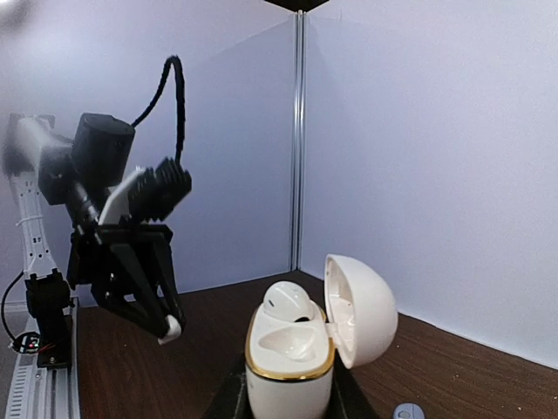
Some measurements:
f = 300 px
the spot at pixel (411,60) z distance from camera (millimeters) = 636
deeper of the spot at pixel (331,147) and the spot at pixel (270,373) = spot at pixel (331,147)
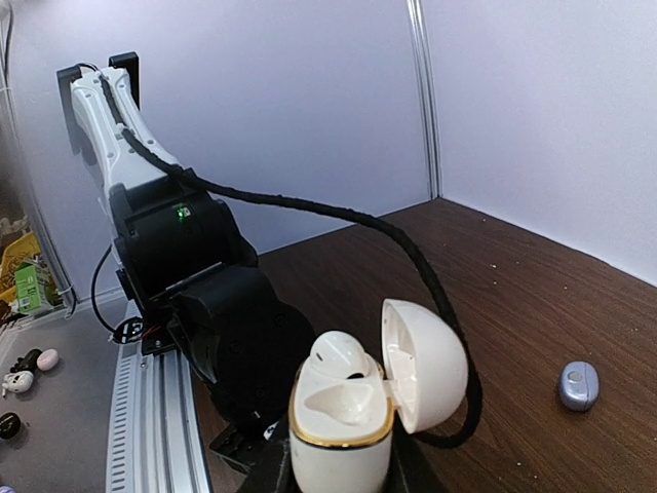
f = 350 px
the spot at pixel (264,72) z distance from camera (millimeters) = 697
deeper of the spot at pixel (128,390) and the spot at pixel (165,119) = spot at pixel (165,119)
